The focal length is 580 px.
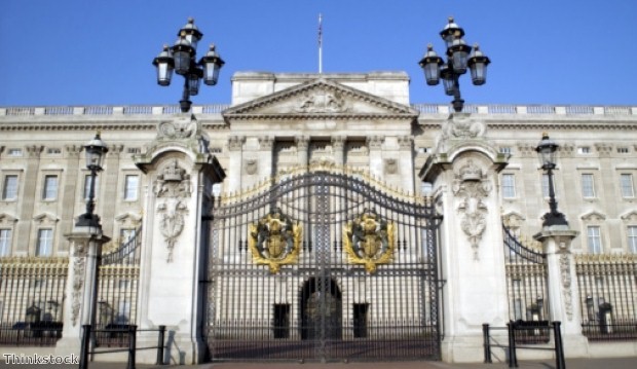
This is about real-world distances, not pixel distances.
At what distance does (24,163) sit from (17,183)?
5.48ft

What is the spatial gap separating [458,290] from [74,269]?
9786 millimetres

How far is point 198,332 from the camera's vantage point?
1416 cm

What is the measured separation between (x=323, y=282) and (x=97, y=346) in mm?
6092

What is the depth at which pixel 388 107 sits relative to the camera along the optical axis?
44062 mm

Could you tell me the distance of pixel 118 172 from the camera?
47219mm

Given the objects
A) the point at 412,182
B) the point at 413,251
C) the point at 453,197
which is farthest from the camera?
the point at 412,182

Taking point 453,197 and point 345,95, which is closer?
point 453,197

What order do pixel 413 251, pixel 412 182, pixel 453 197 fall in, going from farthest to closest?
pixel 412 182 > pixel 413 251 > pixel 453 197

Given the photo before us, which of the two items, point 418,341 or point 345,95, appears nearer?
point 418,341

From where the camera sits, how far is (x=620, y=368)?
12820 millimetres

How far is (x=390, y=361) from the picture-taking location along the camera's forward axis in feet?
47.0

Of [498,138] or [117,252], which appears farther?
[498,138]

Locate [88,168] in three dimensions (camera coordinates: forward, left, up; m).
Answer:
(16.25, 6.44, 0.46)

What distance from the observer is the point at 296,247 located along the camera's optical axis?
15.2 metres

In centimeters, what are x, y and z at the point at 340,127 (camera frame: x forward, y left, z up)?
(4444, -169, 434)

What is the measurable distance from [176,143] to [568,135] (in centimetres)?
4113

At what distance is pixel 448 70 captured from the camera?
16.0 m

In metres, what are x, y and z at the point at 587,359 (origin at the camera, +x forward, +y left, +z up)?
(14.90, -6.91, -4.49)

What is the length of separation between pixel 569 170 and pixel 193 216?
40.6 meters

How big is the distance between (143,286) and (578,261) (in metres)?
13.8

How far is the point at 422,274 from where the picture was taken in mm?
14992

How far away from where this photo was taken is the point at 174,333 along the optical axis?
13.7m
